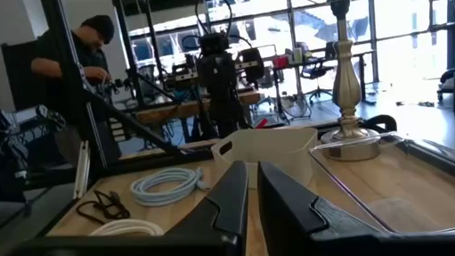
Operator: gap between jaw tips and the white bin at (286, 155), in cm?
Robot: Around 42.0 cm, I'd say.
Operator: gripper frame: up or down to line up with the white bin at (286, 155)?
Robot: It's down.
